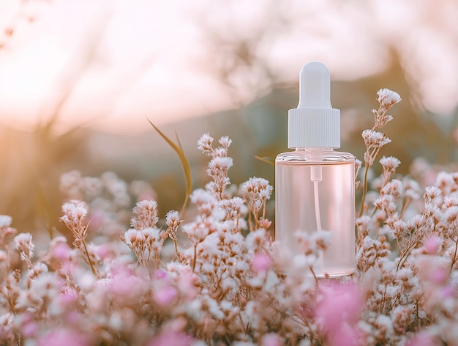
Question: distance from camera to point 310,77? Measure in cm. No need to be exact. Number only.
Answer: 40

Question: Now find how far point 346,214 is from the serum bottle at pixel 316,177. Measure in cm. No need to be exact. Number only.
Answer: 2

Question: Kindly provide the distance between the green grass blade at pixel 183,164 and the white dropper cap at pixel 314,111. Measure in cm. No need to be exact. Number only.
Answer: 7

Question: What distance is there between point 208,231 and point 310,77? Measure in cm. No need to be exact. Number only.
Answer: 10

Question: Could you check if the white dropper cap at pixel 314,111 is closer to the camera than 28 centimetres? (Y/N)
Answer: N

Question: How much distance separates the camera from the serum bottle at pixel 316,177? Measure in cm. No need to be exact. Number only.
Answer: 40

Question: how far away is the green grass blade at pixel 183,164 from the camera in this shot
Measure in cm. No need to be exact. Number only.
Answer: 42

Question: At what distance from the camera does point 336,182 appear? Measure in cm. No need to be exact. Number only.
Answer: 40

